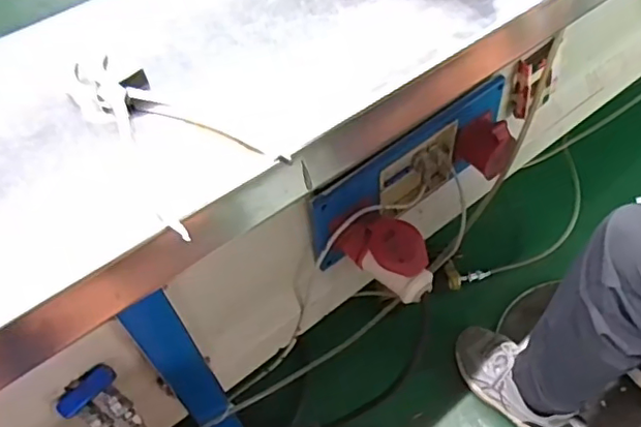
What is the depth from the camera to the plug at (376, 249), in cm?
77.3
